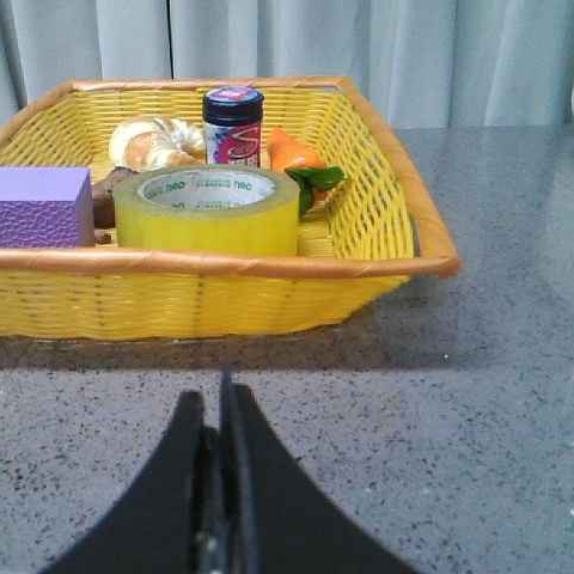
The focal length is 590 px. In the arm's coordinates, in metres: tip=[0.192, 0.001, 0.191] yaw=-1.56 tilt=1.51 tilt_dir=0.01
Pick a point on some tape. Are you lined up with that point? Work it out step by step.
Tape: at (176, 221)
Where the gripper would land, going straight down: below the picture
Error right in the picture ≈ -0.021 m
Error up in the picture ≈ 0.196 m
Picture right, in the arm's axes = (cos(yaw), sin(yaw)) = (cos(-1.56), sin(-1.56)) = (0.011, -1.000)
Picture up, in the arm's axes = (-sin(yaw), cos(yaw)) = (1.000, 0.011)
Move = error right × picture right + error up × picture up = -0.021 × (0.011, -1.000) + 0.196 × (1.000, 0.011) = (0.196, 0.023) m
New position = tip + move = (0.192, 0.001) + (0.196, 0.023) = (0.388, 0.024) m
Distance to move = √(0.196² + 0.023²) = 0.197 m
Lined up (within 0.02 m)? 0.197 ≥ 0.02, so no
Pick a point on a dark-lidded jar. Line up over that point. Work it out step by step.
Dark-lidded jar: at (231, 107)
Where the gripper would land, going straight down: below the picture
Error right in the picture ≈ 0.016 m
Error up in the picture ≈ 0.367 m
Picture right, in the arm's axes = (cos(yaw), sin(yaw)) = (cos(-1.56), sin(-1.56)) = (0.011, -1.000)
Picture up, in the arm's axes = (-sin(yaw), cos(yaw)) = (1.000, 0.011)
Move = error right × picture right + error up × picture up = 0.016 × (0.011, -1.000) + 0.367 × (1.000, 0.011) = (0.367, -0.012) m
New position = tip + move = (0.192, 0.001) + (0.367, -0.012) = (0.559, -0.011) m
Distance to move = √(0.367² + (-0.012)²) = 0.367 m
Lined up before the move (within 0.02 m)? 0.367 ≥ 0.02, so no
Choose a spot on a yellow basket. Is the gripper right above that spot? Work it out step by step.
Yellow basket: at (276, 301)
Where the gripper would land, going straight down: below the picture
Error right in the picture ≈ 0.027 m
Error up in the picture ≈ 0.154 m
Picture right, in the arm's axes = (cos(yaw), sin(yaw)) = (cos(-1.56), sin(-1.56)) = (0.011, -1.000)
Picture up, in the arm's axes = (-sin(yaw), cos(yaw)) = (1.000, 0.011)
Move = error right × picture right + error up × picture up = 0.027 × (0.011, -1.000) + 0.154 × (1.000, 0.011) = (0.154, -0.025) m
New position = tip + move = (0.192, 0.001) + (0.154, -0.025) = (0.346, -0.024) m
Distance to move = √(0.154² + (-0.025)²) = 0.156 m
Lined up (within 0.02 m)? 0.156 ≥ 0.02, so no
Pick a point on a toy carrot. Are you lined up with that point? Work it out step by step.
Toy carrot: at (293, 158)
Where the gripper would land, going straight down: below the picture
Error right in the picture ≈ 0.062 m
Error up in the picture ≈ 0.360 m
Picture right, in the arm's axes = (cos(yaw), sin(yaw)) = (cos(-1.56), sin(-1.56)) = (0.011, -1.000)
Picture up, in the arm's axes = (-sin(yaw), cos(yaw)) = (1.000, 0.011)
Move = error right × picture right + error up × picture up = 0.062 × (0.011, -1.000) + 0.360 × (1.000, 0.011) = (0.361, -0.058) m
New position = tip + move = (0.192, 0.001) + (0.361, -0.058) = (0.553, -0.057) m
Distance to move = √(0.361² + (-0.058)²) = 0.366 m
Lined up (within 0.02 m)? 0.366 ≥ 0.02, so no
